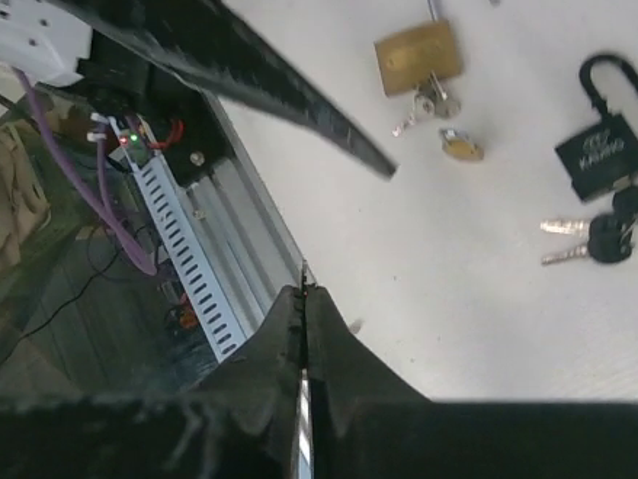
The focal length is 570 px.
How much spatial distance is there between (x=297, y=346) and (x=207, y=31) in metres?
0.074

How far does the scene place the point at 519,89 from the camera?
46.2 centimetres

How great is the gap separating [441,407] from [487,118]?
0.468m

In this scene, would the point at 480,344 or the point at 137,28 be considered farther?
the point at 480,344

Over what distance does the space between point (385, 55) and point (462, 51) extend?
66 millimetres

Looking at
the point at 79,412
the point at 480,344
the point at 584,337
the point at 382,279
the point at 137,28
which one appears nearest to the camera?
the point at 79,412

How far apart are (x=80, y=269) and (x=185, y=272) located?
54.4cm

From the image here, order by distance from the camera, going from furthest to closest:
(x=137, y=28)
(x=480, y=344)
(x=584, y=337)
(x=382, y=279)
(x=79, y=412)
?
1. (x=382, y=279)
2. (x=480, y=344)
3. (x=584, y=337)
4. (x=137, y=28)
5. (x=79, y=412)

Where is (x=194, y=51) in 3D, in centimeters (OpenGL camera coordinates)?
(-2.8, 4.2, -12.5)

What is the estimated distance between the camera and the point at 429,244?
1.577 feet

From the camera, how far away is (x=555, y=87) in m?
0.451

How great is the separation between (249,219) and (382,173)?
392mm

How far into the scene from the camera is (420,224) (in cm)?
48.5

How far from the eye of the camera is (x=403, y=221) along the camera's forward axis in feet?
1.609

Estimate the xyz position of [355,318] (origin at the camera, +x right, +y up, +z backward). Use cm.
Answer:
(3.2, -6.9, -50.0)

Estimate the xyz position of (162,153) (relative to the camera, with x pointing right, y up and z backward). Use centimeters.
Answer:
(-16.7, 9.2, -59.7)

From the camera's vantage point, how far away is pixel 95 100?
0.486m

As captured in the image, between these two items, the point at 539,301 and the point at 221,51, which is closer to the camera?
the point at 221,51

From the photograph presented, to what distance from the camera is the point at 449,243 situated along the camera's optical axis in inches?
18.67

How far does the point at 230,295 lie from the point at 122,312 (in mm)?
631

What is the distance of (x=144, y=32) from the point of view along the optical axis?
0.118 meters

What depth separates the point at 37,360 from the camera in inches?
34.82
